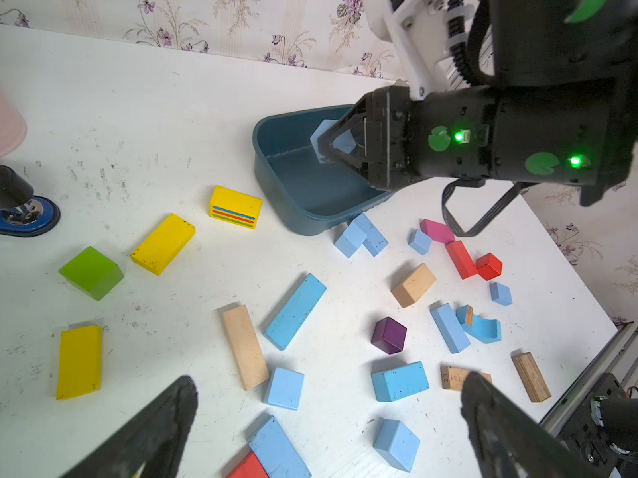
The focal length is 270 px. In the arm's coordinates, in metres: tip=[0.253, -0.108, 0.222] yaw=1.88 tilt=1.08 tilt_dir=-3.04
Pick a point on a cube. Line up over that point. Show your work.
Cube: pixel (284, 390)
Where the gripper would land: (254, 407)
Gap right in the image ≈ 0.022 m
Gap up in the image ≈ 0.013 m
Image right, in the arm's axes = (cos(yaw), sin(yaw)) = (cos(1.88), sin(1.88)) = (-0.304, 0.953)
Image up, in the arm's axes = (-sin(yaw), cos(yaw)) = (-0.953, -0.304)
Move = gap right · image right + gap up · image up = 0.022 · (-0.304, 0.953) + 0.013 · (-0.953, -0.304) = (-0.019, 0.017) m
New position = tip + move = (0.253, -0.108) + (-0.019, 0.017) = (0.234, -0.091) m
Length of the move = √((-0.019)² + 0.017²) = 0.025 m
Lined up already (within 0.02 m)? 0.025 ≥ 0.02, so no
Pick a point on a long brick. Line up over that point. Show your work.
Long brick: pixel (295, 310)
Where the gripper would land: (254, 407)
Gap right in the image ≈ 0.031 m
Gap up in the image ≈ 0.090 m
Image right, in the arm's axes = (cos(yaw), sin(yaw)) = (cos(1.88), sin(1.88)) = (-0.304, 0.953)
Image up, in the arm's axes = (-sin(yaw), cos(yaw)) = (-0.953, -0.304)
Move = gap right · image right + gap up · image up = 0.031 · (-0.304, 0.953) + 0.090 · (-0.953, -0.304) = (-0.095, 0.002) m
New position = tip + move = (0.253, -0.108) + (-0.095, 0.002) = (0.158, -0.106) m
Length of the move = √((-0.095)² + 0.002²) = 0.095 m
Lined up already (within 0.02 m)? 0.095 ≥ 0.02, so no
